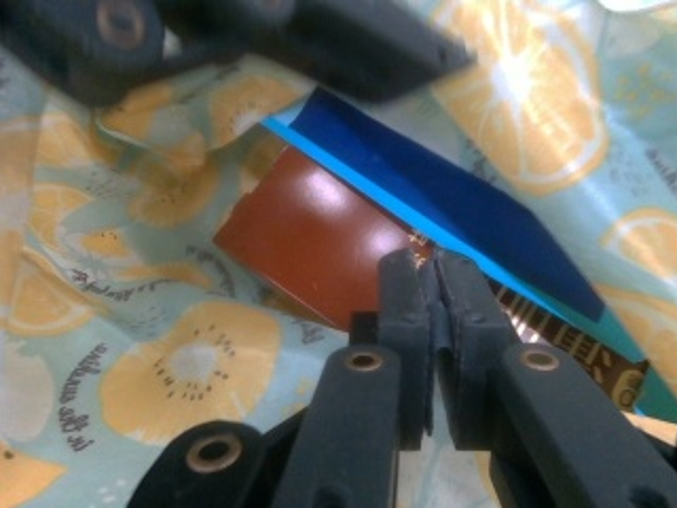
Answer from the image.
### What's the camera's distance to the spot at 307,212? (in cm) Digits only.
16.4

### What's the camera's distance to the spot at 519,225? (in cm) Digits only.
13.7

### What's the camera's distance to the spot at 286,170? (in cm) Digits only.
16.9

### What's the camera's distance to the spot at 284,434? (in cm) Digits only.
6.3

